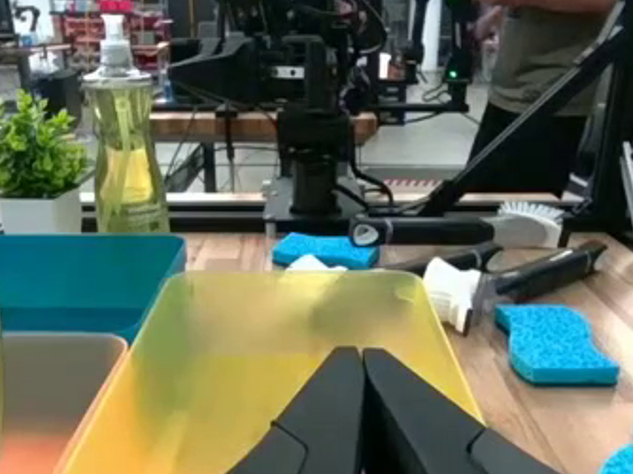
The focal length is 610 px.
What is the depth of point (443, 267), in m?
0.560
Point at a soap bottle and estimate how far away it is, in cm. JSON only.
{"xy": [129, 186], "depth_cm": 60.9}
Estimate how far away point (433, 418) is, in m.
0.077
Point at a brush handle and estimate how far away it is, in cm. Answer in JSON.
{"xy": [373, 231], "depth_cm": 72.2}
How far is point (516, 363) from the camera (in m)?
0.463
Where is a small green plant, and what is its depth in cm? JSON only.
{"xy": [33, 167], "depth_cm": 69.8}
